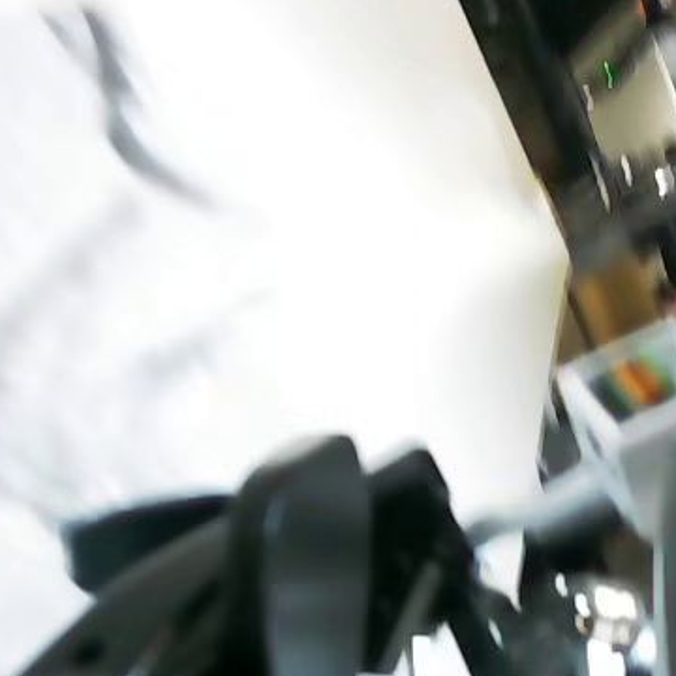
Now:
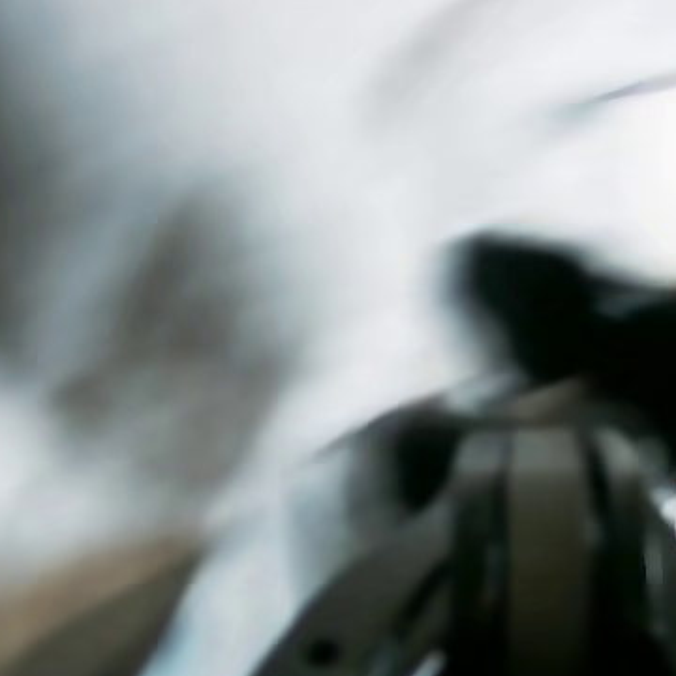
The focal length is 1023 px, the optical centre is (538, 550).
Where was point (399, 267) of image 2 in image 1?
[32, 564]
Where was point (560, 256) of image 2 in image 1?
[201, 490]
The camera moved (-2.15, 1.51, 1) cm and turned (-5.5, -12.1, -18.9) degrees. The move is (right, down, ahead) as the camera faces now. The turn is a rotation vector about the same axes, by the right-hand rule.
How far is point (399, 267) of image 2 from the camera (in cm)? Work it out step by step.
Same point in image 1: (32, 564)
Lens distortion: small
Corrected for the turn = (32, 564) rotated by (5.5, 12.1, 18.9) degrees = (308, 349)
Disparity in x = 308 - 399 = -91 px
Pixels from centre = 308 - 538 = -230 px
Depth = (focal length * move right - pixels from centre * move ahead) / disparity = (1023 * (-2.15) - (-230) * 1) / (-91) = (-2199.45 - (-230)) / (-91) = -1969.45 / (-91) = 21.6 cm
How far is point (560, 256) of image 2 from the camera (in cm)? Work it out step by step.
Same point in image 1: (201, 490)
Lens distortion: small
Corrected for the turn = (201, 490) rotated by (5.5, 12.1, 18.9) degrees = (473, 328)
Disparity in x = 473 - 560 = -87 px
Pixels from centre = 473 - 538 = -65 px
Depth = (focal length * move right - pixels from centre * move ahead) / disparity = (1023 * (-2.15) - (-65) * 1) / (-87) = (-2199.45 - (-65)) / (-87) = -2134.45 / (-87) = 24.5 cm
